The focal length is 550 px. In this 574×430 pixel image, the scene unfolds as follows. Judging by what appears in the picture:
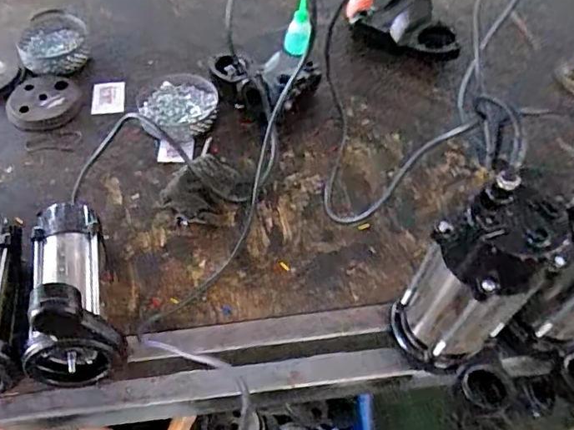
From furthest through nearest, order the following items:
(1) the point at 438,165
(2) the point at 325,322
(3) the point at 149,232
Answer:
(1) the point at 438,165
(3) the point at 149,232
(2) the point at 325,322

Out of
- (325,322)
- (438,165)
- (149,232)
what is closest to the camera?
(325,322)

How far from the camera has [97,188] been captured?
2.777ft

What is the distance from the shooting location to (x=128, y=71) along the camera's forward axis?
1075 mm

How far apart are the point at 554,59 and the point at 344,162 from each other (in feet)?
1.647

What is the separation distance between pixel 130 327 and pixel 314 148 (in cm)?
42.6

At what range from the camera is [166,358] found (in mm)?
672

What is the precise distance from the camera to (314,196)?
875mm

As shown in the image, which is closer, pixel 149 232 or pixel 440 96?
pixel 149 232

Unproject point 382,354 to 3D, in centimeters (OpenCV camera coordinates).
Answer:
(11.1, 17.3, 69.2)

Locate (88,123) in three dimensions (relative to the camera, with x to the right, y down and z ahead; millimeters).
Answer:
(-351, -159, 955)

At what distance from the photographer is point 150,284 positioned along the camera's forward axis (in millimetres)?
735

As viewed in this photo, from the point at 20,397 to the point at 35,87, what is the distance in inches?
23.55

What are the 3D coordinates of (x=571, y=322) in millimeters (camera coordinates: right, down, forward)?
(305, 125, 677)

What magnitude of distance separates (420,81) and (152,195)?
53.2 cm

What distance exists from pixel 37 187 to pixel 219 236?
12.26 inches

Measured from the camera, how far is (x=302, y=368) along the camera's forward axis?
679mm

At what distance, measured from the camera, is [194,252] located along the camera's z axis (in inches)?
30.64

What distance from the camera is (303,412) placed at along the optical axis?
1.320 meters

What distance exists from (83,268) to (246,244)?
0.238m

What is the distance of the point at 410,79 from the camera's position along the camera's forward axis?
43.09 inches

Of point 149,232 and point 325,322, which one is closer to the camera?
point 325,322

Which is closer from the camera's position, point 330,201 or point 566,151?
point 330,201
